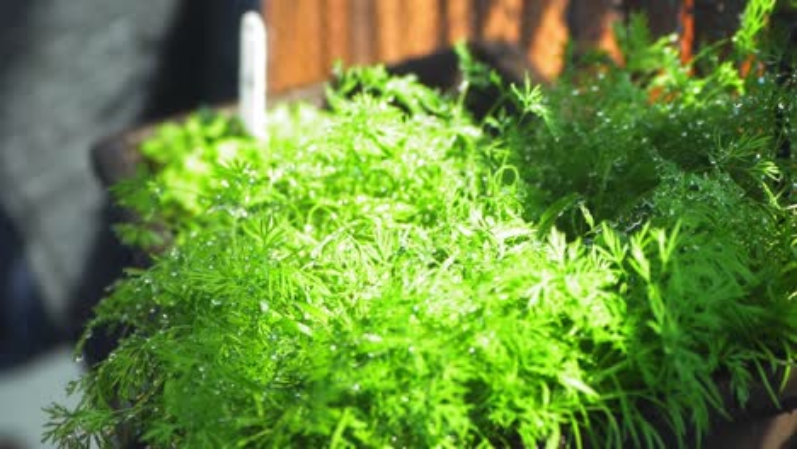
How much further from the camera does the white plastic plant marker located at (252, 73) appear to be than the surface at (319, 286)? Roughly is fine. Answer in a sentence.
Compared with the surface at (319, 286), the white plastic plant marker located at (252, 73) is farther from the lens by 28 cm.

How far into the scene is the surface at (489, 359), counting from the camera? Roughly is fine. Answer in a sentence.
The image puts the surface at (489, 359) at a depth of 77 cm.

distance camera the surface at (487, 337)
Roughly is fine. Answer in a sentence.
From where the picture was taken, the surface at (487, 337) is about 77 cm away.

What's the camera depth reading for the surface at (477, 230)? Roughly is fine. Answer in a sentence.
In camera coordinates, the surface at (477, 230) has a depth of 83 cm.

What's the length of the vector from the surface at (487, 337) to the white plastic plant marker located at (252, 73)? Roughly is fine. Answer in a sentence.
The actual distance between the surface at (487, 337) and the white plastic plant marker located at (252, 73) is close to 40 cm.

